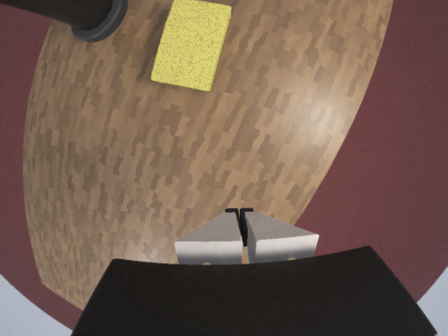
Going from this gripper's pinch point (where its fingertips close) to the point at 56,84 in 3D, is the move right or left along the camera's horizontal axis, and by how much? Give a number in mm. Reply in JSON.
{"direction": "left", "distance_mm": 270}

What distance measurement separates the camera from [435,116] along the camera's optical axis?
38.88 inches

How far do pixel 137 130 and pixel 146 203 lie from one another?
0.348ft

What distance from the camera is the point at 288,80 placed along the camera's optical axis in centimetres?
22.4

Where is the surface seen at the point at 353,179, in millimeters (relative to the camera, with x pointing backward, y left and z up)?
(-1161, -856, -73)

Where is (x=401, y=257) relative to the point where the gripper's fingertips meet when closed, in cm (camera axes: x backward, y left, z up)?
(-130.2, -188.3, -92.7)

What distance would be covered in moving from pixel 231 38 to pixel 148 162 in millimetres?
191

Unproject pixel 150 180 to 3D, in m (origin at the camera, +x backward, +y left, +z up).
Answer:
(-0.267, 0.102, -0.017)

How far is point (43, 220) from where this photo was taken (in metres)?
0.30

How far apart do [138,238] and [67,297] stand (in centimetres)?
42.9

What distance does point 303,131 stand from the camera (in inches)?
9.59

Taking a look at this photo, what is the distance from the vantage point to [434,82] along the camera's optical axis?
2.964 ft

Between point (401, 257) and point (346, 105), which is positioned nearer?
point (346, 105)

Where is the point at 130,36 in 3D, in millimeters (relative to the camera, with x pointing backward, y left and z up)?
(-206, 123, 171)

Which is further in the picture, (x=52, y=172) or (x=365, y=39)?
(x=52, y=172)

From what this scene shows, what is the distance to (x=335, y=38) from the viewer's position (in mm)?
203

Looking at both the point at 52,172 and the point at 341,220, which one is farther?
the point at 341,220

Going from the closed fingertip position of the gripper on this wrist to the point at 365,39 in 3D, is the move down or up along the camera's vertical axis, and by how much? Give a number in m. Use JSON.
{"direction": "up", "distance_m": 0.213}

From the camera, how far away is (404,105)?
38.96 inches

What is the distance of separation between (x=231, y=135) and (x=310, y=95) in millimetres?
113

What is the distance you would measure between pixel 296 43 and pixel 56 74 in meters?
0.35

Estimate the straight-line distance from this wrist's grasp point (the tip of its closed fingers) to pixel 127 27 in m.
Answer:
0.27

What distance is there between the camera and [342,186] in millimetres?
1176

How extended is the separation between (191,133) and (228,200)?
0.10 metres

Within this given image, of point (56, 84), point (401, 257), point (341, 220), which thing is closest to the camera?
point (56, 84)

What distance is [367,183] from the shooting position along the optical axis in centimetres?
117.0

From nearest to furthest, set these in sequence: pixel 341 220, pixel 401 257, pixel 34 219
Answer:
pixel 34 219
pixel 341 220
pixel 401 257
